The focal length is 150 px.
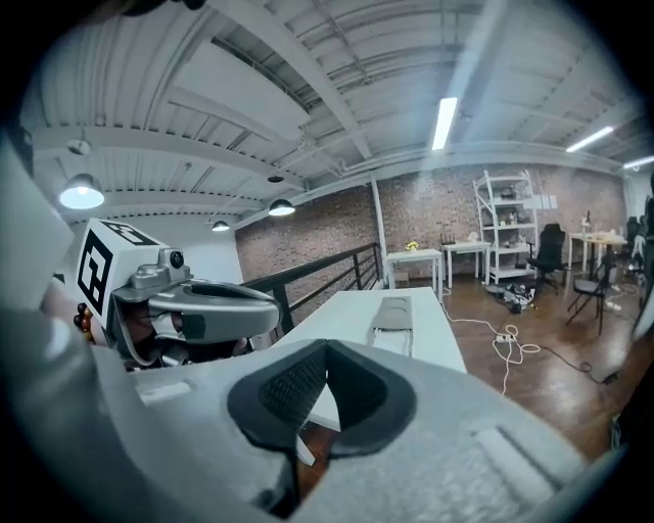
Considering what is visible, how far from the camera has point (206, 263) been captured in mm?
3907

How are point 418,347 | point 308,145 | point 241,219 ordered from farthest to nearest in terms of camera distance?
point 241,219, point 308,145, point 418,347

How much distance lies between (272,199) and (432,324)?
448.2cm

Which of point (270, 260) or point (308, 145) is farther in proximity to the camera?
point (270, 260)

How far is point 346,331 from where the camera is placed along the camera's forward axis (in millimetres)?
523

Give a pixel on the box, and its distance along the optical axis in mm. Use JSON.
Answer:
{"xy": [393, 315], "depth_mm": 448}

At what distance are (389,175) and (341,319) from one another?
3.042m

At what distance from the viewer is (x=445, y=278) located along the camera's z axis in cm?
253.0

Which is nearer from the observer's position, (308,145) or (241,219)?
(308,145)

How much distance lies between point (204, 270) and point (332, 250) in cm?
382.4

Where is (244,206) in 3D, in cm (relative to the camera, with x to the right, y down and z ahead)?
(-220.2, -142.8, 364.0)

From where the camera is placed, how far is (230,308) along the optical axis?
0.314ft

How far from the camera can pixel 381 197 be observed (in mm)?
2851

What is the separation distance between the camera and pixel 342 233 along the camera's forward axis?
10.899 feet

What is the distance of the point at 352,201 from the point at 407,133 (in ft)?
5.533

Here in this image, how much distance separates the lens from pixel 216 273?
4139 mm

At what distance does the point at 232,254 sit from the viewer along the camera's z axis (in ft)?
15.182

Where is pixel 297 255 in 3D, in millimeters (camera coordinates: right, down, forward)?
(-779, -125, 3905)
